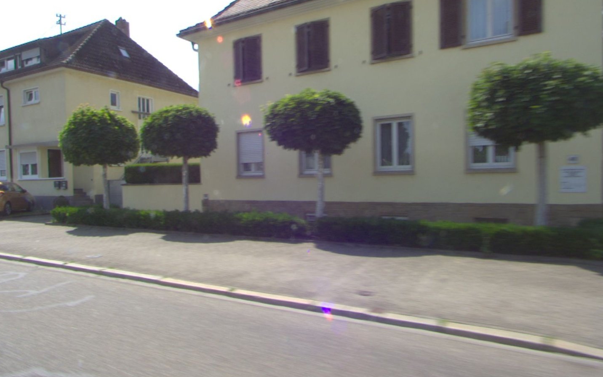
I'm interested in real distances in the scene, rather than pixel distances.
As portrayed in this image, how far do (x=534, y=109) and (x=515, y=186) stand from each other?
3658mm

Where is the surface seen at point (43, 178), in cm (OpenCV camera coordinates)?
(-1310, -50, 2031)

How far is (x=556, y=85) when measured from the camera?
722 centimetres

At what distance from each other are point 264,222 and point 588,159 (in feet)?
25.0

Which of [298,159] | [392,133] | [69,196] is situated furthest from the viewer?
[69,196]

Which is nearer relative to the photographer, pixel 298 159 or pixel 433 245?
pixel 433 245

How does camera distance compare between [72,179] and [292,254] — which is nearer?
[292,254]

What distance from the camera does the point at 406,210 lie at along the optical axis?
11806 mm

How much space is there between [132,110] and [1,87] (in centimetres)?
723

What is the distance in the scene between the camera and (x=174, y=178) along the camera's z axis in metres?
16.2

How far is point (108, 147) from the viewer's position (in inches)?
536

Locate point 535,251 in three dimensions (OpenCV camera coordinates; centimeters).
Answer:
(403, 104, 736)

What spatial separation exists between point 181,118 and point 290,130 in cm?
384

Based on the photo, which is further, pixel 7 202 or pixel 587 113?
pixel 7 202

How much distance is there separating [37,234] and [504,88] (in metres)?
12.5

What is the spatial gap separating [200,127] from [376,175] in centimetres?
530

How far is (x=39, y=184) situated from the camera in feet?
67.3

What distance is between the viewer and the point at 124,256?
824 cm

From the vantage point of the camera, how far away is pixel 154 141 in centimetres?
1184

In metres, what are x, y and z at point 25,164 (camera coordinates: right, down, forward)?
(-14.59, -1.22, 21.15)

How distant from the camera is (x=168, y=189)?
1623cm

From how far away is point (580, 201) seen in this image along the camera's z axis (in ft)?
32.6

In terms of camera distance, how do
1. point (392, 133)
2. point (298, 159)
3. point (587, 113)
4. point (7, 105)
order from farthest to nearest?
1. point (7, 105)
2. point (298, 159)
3. point (392, 133)
4. point (587, 113)
